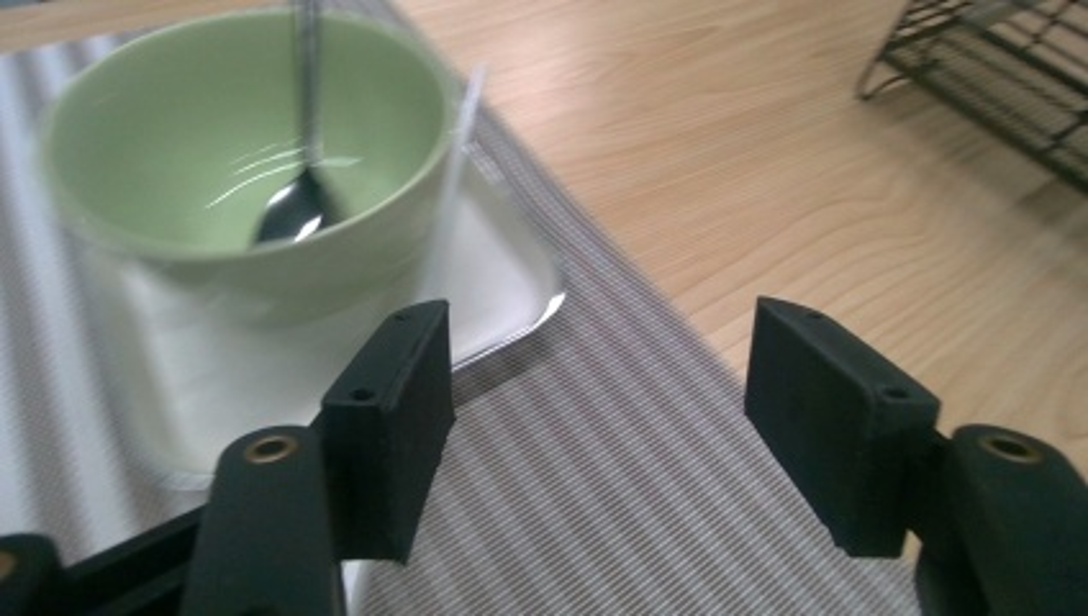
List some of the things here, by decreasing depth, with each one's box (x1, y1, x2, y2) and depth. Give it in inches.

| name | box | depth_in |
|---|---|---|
| black wire rack | [857, 0, 1088, 193] | 14.3 |
| white stick | [423, 64, 488, 293] | 10.0 |
| metal spoon | [257, 0, 339, 244] | 7.9 |
| green bowl | [41, 10, 457, 305] | 7.8 |
| gray striped placemat | [0, 36, 916, 613] | 7.5 |
| white tray | [85, 164, 565, 490] | 7.5 |

